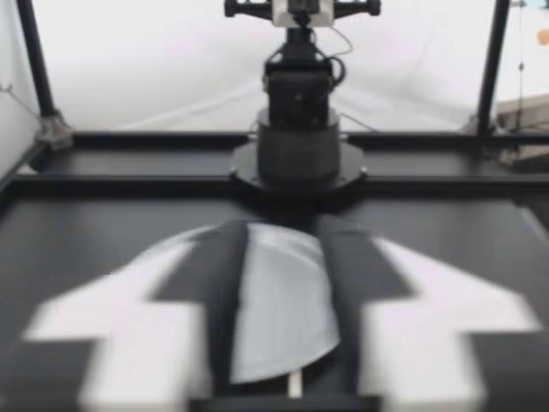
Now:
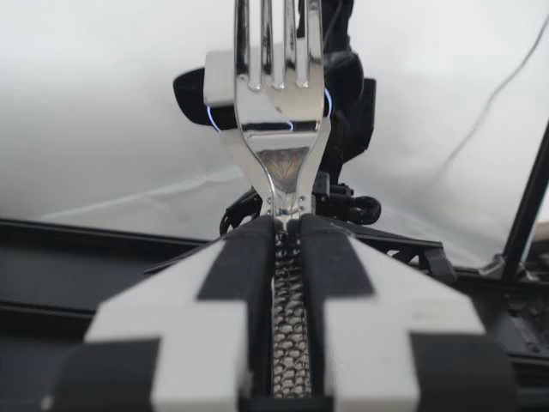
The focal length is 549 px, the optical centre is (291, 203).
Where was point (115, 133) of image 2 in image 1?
[156, 60]
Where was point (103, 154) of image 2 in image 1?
[149, 78]
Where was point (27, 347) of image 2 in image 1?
[118, 194]
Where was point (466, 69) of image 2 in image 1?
out of view
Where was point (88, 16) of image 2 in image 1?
out of view
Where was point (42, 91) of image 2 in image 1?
[96, 32]
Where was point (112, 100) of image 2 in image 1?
[151, 33]
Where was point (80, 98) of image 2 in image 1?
[126, 34]
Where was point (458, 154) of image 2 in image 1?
[435, 38]
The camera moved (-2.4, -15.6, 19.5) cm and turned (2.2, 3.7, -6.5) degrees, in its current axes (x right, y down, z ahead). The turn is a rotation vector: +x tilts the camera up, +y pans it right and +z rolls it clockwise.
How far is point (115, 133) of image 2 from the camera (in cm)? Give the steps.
Same point in image 1: (156, 60)
Lens distortion: small
Without the rotation = (156, 60) rotated by (-2.2, -3.7, 6.5) degrees = (135, 64)
Parallax in y = 64 − 133 = -69 px
Pixels from centre = 64 − 203 = -139 px
Depth = (focal length × move down − pixels from centre × move ahead) ÷ parallax = (549 × (-15.6) − (-139) × 19.5) ÷ (-69) = (-8564.4 − (-2710.5)) ÷ (-69) = -5853.9 ÷ (-69) = 84.8 cm
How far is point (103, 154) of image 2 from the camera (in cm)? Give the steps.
Same point in image 1: (149, 78)
Lens distortion: small
Without the rotation = (149, 78) rotated by (-2.2, -3.7, 6.5) degrees = (126, 81)
Parallax in y = 81 − 154 = -73 px
Pixels from centre = 81 − 203 = -122 px
Depth = (focal length × move down − pixels from centre × move ahead) ÷ parallax = (549 × (-15.6) − (-122) × 19.5) ÷ (-73) = (-8564.4 − (-2379)) ÷ (-73) = -6185.4 ÷ (-73) = 84.7 cm
